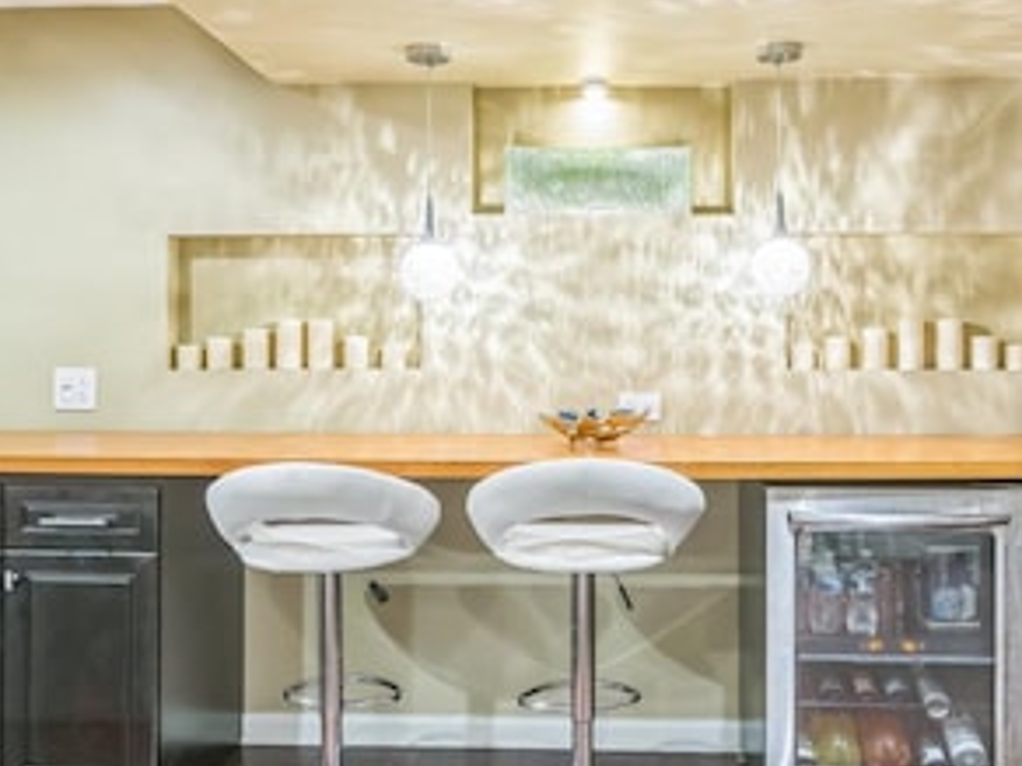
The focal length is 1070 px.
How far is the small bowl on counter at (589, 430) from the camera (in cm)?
290.6
